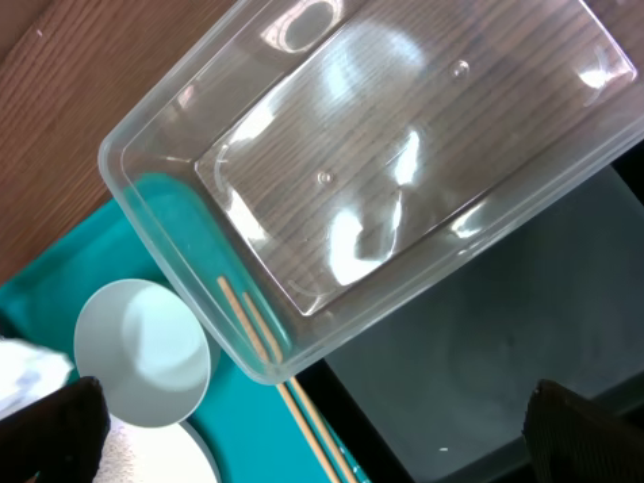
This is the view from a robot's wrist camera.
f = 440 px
Q: The white bowl at (142, 347) is to the right of the end effector, true? Return a boolean.
A: false
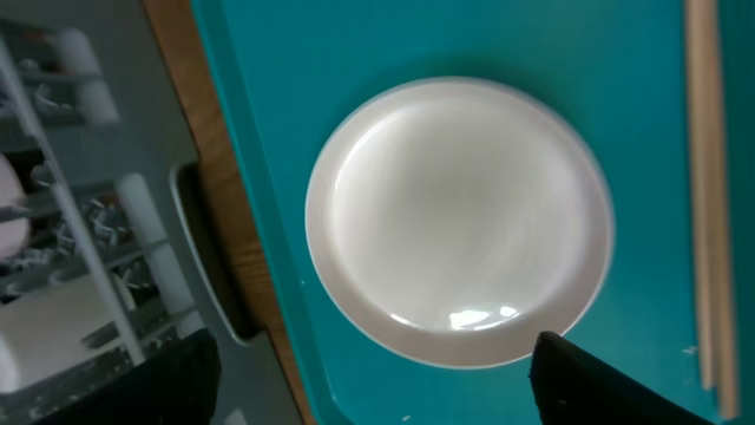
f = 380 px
Q: The wooden chopstick at (714, 301) is to the right of the end effector, true? Return a boolean.
A: true
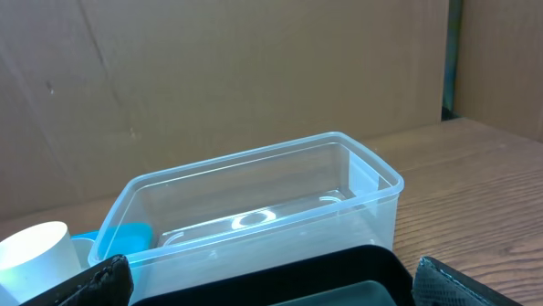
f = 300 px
Q: The white cup at (31, 261) is to the right of the end effector, true? Return a boolean.
A: false
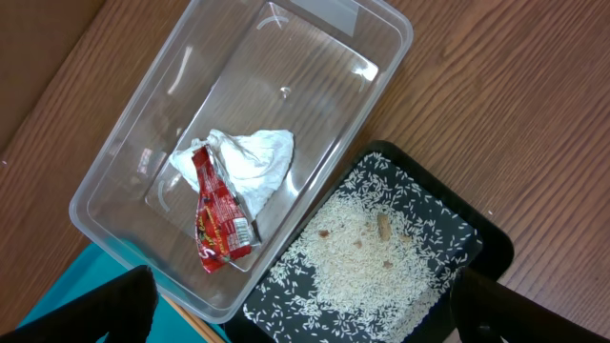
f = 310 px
Q: The crinkled red snack wrapper at (223, 229) is to the right of the end effector, true? Return a boolean.
A: false
